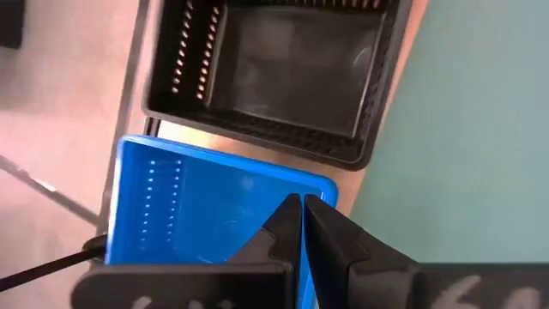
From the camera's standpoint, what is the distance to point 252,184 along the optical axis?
0.24 meters

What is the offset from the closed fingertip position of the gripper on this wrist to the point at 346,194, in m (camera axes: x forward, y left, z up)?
(0.100, -0.043, -0.009)

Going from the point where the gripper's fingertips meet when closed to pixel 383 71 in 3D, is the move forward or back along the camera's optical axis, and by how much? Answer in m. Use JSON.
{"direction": "forward", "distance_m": 0.046}

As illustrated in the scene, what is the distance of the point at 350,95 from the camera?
0.22 meters

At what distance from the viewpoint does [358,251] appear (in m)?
0.06

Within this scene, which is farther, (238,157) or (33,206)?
(33,206)

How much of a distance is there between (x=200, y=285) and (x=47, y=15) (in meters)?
2.43

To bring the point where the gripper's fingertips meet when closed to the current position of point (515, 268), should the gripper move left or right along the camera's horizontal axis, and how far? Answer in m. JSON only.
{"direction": "right", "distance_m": 0.020}

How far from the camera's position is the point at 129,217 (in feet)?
0.71

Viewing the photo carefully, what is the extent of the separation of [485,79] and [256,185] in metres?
0.20

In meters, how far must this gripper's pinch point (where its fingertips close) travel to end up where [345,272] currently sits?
0.05

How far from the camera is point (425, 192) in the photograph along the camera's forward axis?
0.23 m

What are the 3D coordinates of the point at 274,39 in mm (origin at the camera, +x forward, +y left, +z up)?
(233, 2, 99)

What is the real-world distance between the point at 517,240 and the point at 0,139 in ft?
9.26

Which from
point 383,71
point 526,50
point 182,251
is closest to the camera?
point 383,71

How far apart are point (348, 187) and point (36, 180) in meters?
2.34

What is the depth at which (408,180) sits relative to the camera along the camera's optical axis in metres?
0.23

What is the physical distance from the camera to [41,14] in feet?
5.83

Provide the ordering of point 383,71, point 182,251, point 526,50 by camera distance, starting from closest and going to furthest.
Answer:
point 383,71
point 526,50
point 182,251

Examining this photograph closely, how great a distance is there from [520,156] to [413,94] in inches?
3.43

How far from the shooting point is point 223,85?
250mm

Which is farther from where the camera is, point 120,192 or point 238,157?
point 120,192

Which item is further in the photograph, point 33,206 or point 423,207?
point 33,206

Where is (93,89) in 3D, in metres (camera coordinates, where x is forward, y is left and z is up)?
(1.609, 1.075, 0.394)

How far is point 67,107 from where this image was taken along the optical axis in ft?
5.59

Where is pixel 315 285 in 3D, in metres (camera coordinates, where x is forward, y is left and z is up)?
(0.086, -0.012, -0.040)

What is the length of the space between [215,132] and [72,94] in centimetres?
196.7
